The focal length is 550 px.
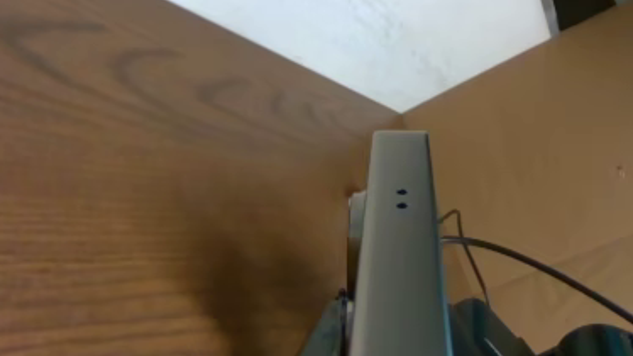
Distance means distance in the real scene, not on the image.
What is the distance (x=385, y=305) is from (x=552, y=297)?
1.044m

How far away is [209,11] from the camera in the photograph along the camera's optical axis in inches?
24.35

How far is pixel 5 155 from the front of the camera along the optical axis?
35.7 cm

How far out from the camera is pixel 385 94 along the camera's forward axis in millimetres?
1073

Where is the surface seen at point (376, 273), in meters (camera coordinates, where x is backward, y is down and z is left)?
(-0.088, 0.015, -0.010)

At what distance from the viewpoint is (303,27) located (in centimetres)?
72.3

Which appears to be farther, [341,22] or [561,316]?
[561,316]

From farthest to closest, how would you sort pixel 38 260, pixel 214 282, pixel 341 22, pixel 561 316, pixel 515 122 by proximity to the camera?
pixel 515 122 → pixel 561 316 → pixel 341 22 → pixel 214 282 → pixel 38 260

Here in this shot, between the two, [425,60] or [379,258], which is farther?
[425,60]

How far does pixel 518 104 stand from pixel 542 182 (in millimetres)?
169

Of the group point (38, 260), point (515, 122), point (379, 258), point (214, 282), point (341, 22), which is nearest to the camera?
point (379, 258)

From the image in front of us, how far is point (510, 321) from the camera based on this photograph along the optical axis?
1044 millimetres

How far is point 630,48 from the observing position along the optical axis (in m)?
0.975

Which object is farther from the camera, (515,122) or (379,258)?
(515,122)

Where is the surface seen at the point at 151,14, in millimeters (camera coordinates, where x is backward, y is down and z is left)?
(-544, -156, 155)

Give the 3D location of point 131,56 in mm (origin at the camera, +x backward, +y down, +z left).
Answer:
(-492, -104, 156)

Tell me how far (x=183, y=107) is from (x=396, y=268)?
1.528 feet

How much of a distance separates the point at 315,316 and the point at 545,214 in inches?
24.80

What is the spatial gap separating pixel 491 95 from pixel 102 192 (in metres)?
0.892

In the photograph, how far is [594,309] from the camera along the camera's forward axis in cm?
96.5

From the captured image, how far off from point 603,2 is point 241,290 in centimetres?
92.8

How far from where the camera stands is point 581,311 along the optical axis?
3.205 ft

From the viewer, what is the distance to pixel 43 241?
13.98 inches
